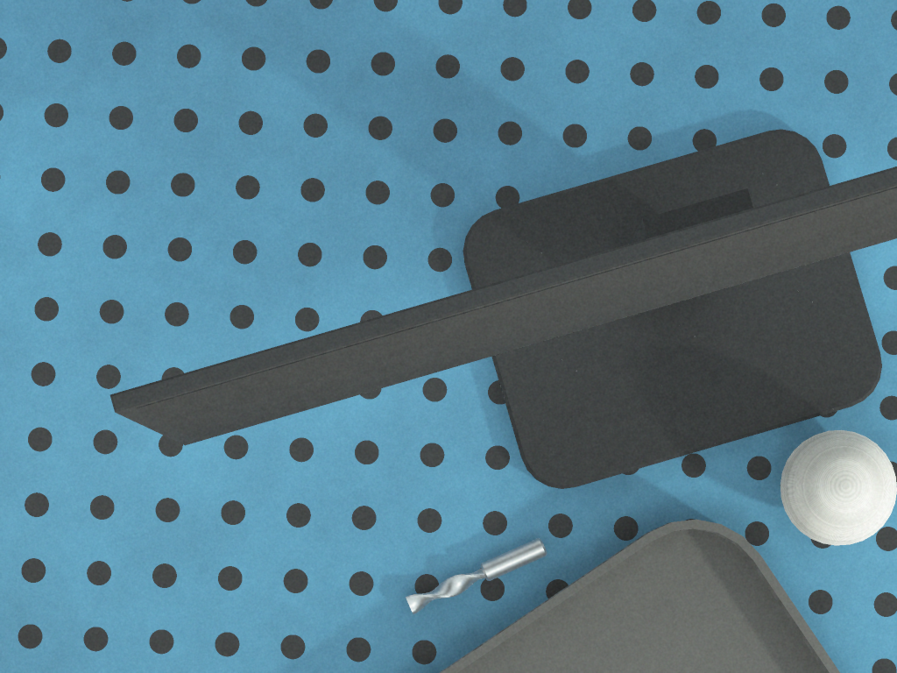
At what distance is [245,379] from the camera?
1.35 meters

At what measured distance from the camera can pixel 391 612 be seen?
1.79 metres

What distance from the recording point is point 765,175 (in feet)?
5.90

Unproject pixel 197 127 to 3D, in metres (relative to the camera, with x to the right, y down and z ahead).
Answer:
(-0.149, -0.124, 1.810)

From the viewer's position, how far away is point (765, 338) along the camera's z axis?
179.1 centimetres

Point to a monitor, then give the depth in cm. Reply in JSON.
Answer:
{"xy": [626, 364], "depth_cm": 179.0}

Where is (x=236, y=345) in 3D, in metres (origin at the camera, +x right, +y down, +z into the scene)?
(-0.125, 0.005, 1.801)

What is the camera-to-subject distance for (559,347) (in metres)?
1.79

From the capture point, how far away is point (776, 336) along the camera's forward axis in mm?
1791

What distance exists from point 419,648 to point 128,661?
0.17 meters

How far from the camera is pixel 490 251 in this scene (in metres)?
1.79

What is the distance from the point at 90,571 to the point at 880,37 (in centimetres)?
56.5

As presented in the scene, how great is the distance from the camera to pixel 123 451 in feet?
5.89

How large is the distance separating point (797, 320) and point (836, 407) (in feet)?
0.18

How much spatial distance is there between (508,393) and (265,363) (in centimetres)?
47.4
